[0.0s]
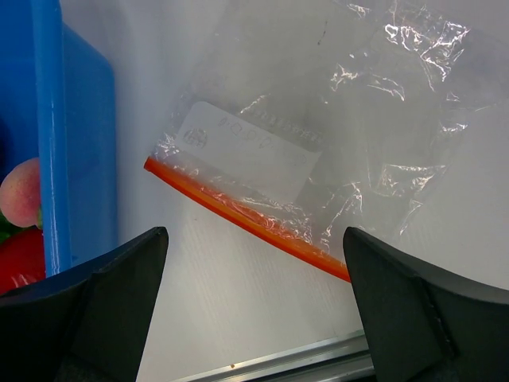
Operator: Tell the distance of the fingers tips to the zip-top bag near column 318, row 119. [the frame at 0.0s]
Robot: approx 0.193 m
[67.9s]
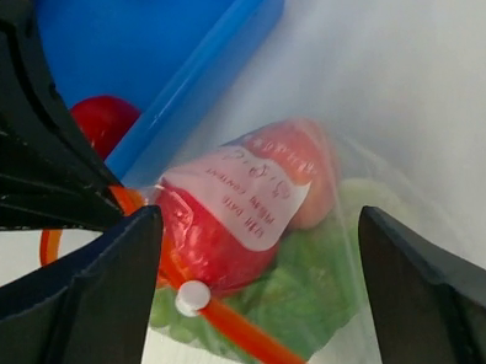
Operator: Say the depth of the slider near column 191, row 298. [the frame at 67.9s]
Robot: About 0.236 m.
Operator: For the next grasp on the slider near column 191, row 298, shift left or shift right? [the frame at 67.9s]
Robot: I'd say left.
